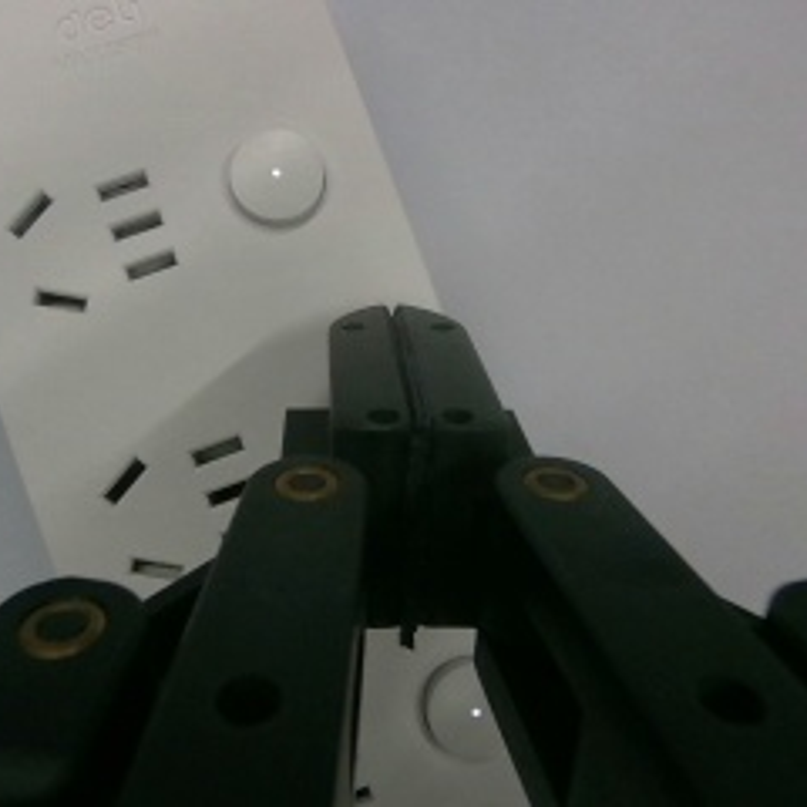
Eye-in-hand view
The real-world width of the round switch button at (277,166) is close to 0.014 m.
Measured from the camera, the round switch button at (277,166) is 0.110 m away.
